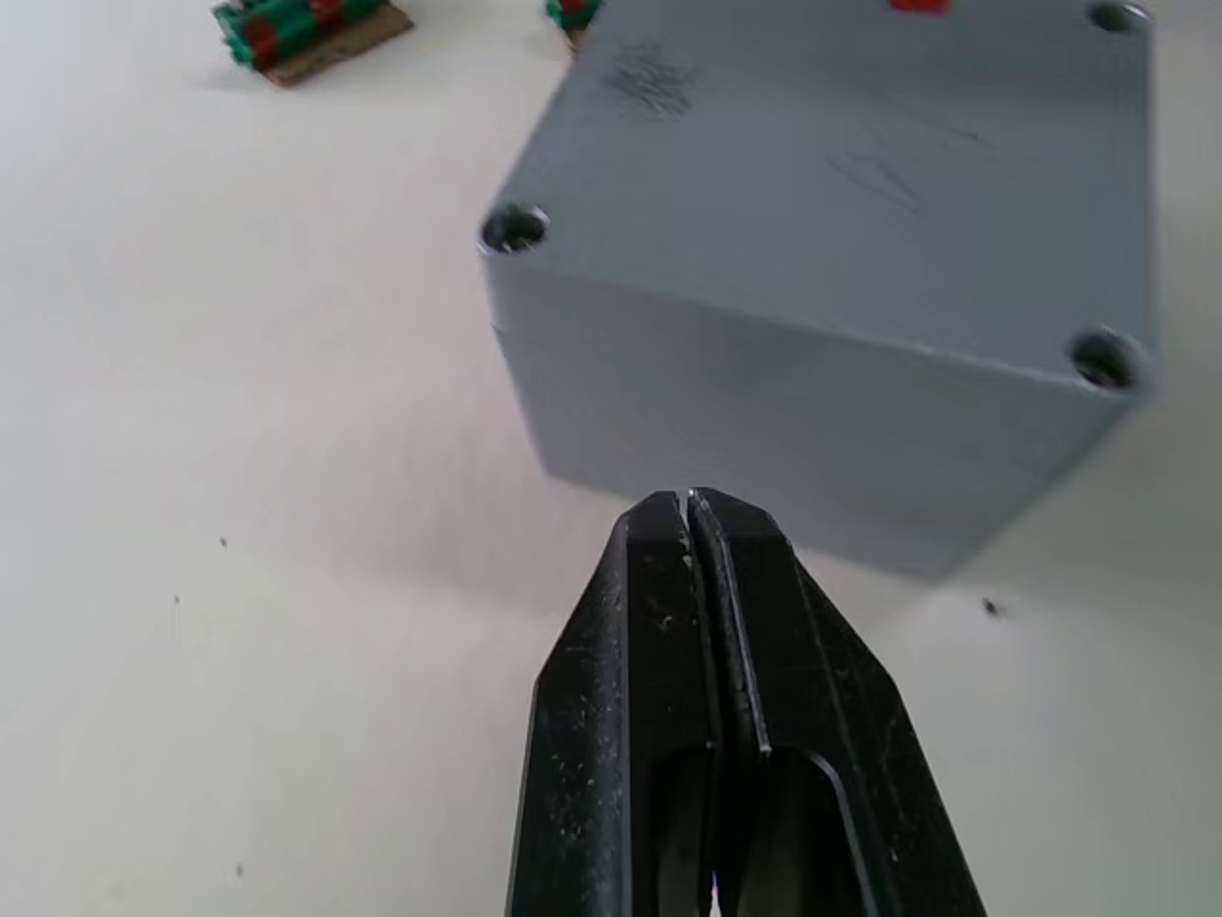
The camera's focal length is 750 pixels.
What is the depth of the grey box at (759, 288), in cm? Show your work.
True span ≈ 7.9 cm
Edge pixels: (489, 288), (1150, 288)
Apparent span = 1150 − 489 = 661 px
Depth = focal length × true span ÷ apparent span = 750 × 7.9 ÷ 661 = 9.0 cm
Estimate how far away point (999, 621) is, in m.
0.123
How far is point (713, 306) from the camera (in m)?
0.087
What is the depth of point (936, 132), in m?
0.099
